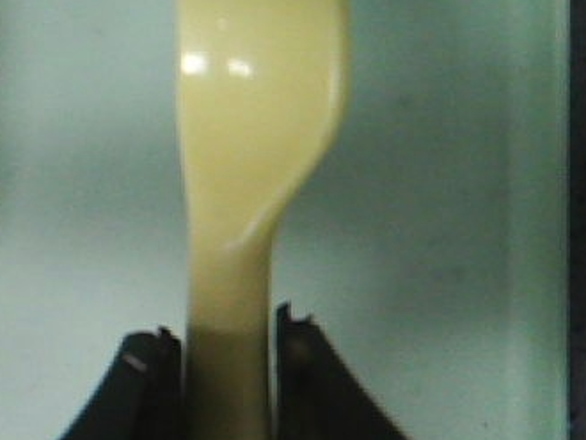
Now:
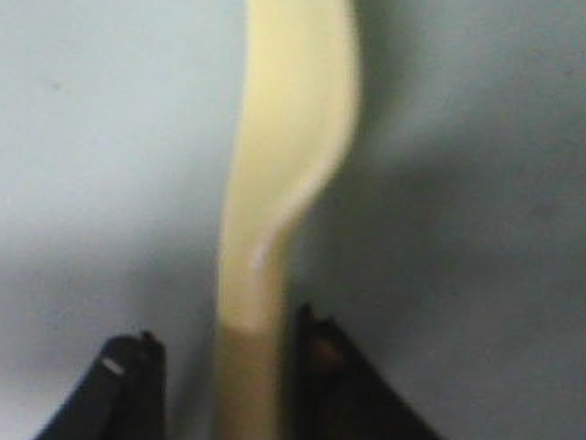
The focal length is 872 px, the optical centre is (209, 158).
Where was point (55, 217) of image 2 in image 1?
[111, 122]
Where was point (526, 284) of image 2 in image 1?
[405, 153]
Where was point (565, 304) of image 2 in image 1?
[428, 163]
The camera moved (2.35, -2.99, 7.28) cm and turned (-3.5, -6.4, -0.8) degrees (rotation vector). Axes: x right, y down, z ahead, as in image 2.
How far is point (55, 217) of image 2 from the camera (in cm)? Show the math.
Match in image 1: (111, 122)
Lens distortion: small
With the camera's turn undone = (111, 122) rotated by (3.5, 6.4, 0.8) degrees = (210, 68)
Shift in x = 210 - 55 = 155 px
Pixels from centre = 210 - 209 = 1 px
Depth = (focal length · move right - pixels from centre · move ahead) / shift = (872 · 2.35 - 1 · 7.28) / 155 = (2049.2 - 7.28) / 155 = 2041.92 / 155 = 13.2 cm
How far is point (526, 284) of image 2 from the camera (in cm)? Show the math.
Match in image 1: (405, 153)
Lens distortion: small
With the camera's turn undone = (405, 153) rotated by (3.5, 6.4, 0.8) degrees = (511, 102)
Shift in y = 102 - 284 = -182 px
Pixels from centre = 102 - 158 = -56 px
Depth = (focal length · move down - pixels from centre · move ahead) / shift = (872 · (-2.99) - (-56) · 7.28) / (-182) = (-2607.28 - (-407.68)) / (-182) = -2199.6 / (-182) = 12.1 cm
